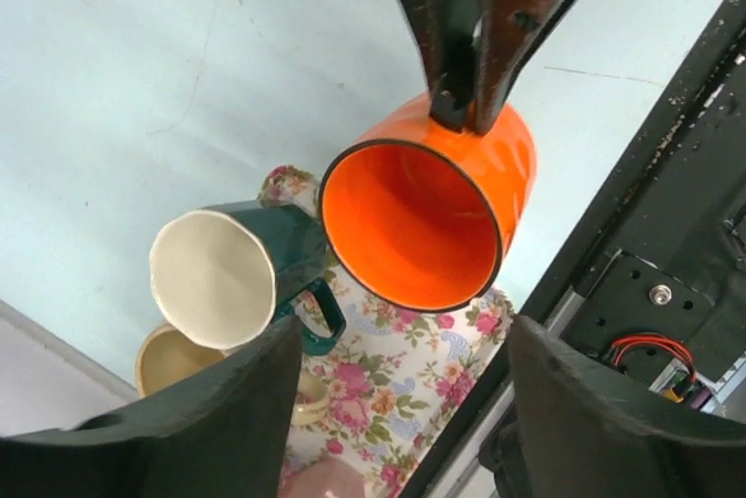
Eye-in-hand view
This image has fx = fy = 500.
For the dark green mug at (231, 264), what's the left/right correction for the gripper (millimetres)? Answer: 108 mm to the left
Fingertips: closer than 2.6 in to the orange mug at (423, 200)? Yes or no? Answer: no
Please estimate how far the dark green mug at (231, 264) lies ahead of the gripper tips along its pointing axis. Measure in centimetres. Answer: 11.2 cm
